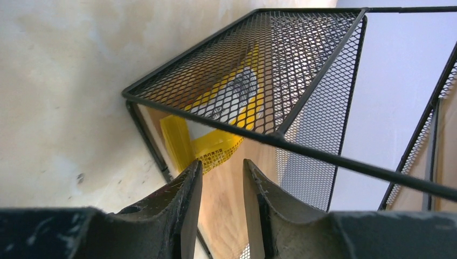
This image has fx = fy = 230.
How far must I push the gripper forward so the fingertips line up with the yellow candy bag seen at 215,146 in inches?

0.8 inches.

